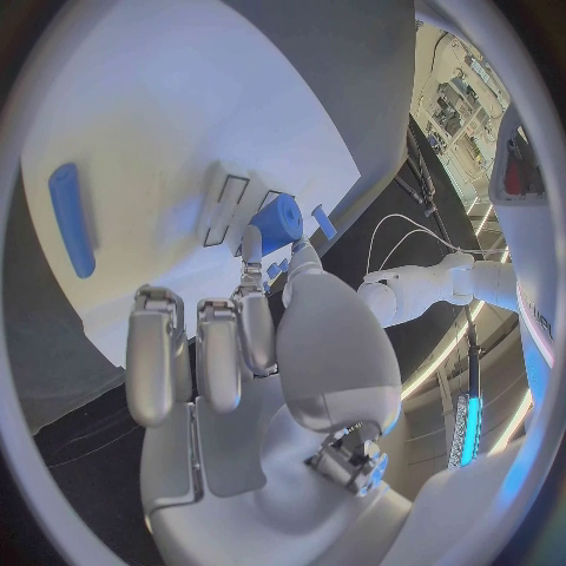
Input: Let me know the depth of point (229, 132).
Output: 7.4 cm
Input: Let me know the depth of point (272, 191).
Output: 11.5 cm
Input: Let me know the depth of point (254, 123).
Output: 7.9 cm
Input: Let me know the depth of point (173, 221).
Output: 9.3 cm
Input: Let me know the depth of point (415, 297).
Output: 29.1 cm
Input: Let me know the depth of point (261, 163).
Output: 10.8 cm
